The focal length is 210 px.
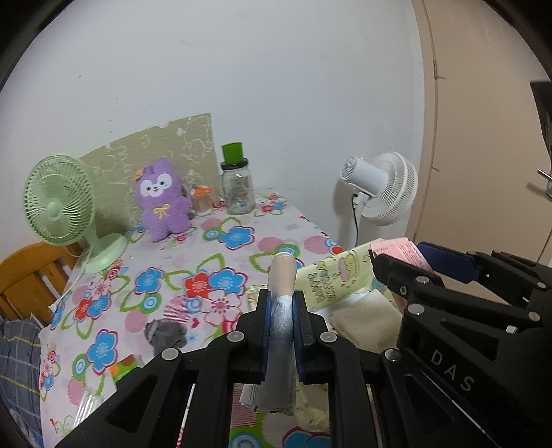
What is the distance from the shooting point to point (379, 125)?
754mm

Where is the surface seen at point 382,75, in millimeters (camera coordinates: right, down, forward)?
(447, -712, 618)

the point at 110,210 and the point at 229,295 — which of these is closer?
the point at 229,295

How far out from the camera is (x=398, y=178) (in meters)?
0.61

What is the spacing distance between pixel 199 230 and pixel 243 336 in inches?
18.99

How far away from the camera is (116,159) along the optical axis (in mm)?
446

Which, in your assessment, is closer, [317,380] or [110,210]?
[317,380]

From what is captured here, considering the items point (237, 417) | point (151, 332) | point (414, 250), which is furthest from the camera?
point (151, 332)

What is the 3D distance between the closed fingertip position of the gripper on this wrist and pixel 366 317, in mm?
169

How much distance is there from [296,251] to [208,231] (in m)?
0.23

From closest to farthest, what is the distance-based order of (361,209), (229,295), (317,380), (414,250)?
(317,380) → (414,250) → (229,295) → (361,209)

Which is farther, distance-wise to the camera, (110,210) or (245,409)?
(110,210)

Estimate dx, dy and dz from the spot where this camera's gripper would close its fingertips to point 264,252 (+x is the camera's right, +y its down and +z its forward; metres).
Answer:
(-0.027, -0.012, 0.293)

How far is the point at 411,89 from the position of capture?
694 millimetres

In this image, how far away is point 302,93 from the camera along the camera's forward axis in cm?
57.7

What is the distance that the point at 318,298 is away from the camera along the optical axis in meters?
0.26

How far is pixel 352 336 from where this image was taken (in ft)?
0.73

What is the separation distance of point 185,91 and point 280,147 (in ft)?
1.17

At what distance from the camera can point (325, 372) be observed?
61 mm

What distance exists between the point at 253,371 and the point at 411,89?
122.0 centimetres

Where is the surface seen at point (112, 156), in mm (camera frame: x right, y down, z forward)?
(-477, -245, 437)

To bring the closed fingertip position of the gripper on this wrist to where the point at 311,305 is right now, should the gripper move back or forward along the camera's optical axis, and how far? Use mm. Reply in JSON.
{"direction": "forward", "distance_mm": 132}

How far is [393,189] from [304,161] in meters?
0.33

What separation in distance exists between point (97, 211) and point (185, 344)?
54.6 cm

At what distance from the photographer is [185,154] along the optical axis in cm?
54.3

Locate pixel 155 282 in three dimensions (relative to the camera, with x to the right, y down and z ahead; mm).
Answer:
(-245, 83, 367)

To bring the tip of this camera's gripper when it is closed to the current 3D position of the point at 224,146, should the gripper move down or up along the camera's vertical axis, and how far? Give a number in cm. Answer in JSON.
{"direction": "up", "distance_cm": 26.5}
